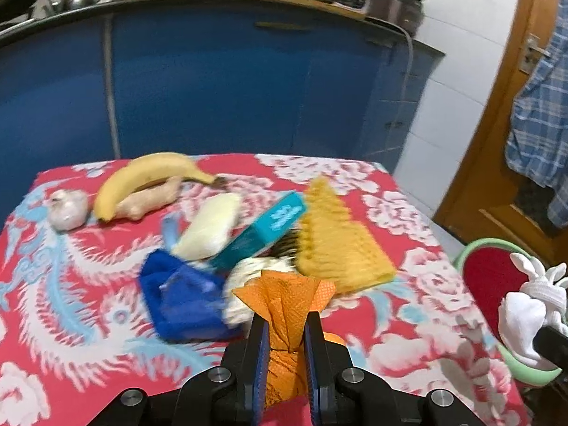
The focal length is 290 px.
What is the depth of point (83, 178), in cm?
32.6
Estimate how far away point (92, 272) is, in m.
0.226
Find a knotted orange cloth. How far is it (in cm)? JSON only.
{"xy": [281, 299], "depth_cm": 11.8}
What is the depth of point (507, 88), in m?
0.776
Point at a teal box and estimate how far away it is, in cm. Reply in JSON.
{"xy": [281, 216], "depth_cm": 19.3}
